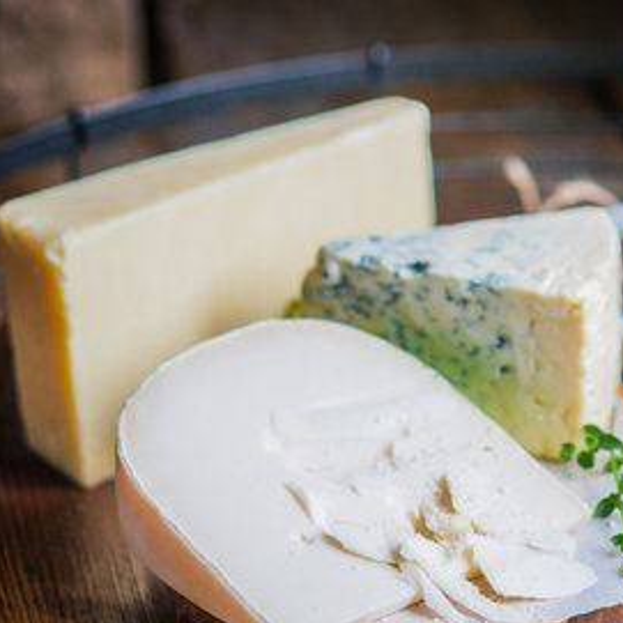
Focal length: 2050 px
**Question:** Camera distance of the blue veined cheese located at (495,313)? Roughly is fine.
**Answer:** 72 cm.

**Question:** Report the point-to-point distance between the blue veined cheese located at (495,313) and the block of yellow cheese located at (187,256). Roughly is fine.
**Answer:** 11 cm.

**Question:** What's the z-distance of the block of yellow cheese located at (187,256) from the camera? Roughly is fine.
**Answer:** 74 cm.

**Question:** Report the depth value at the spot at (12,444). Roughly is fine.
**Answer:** 75 cm.

